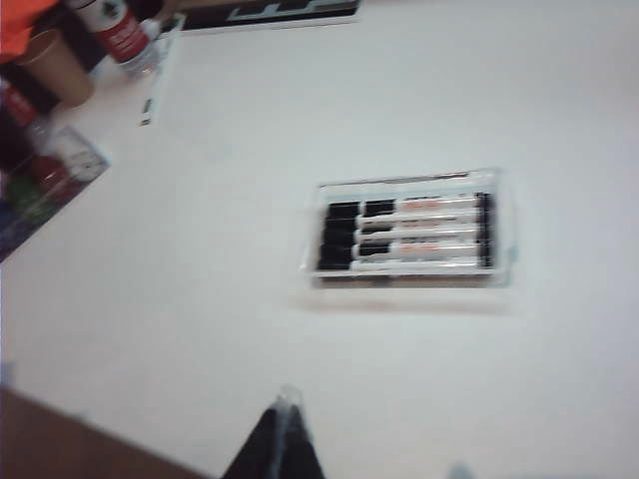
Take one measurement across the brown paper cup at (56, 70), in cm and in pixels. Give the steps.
Real size ≈ 6.4 cm
Edges: (45, 86), (72, 52)
Apparent size = sqrt((72 - 45)^2 + (86 - 52)^2) = 43 px
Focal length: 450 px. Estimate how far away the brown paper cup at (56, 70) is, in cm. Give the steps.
Depth = focal length * real size / apparent size = 450 * 6.4 / 43 = 67.0 cm
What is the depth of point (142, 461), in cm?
36.9
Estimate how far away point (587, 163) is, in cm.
39.1
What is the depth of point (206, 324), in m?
0.423
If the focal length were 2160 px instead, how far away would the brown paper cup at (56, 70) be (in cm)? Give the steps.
Depth = focal length * real size / apparent size = 2160 * 6.4 / 43 = 321.5 cm
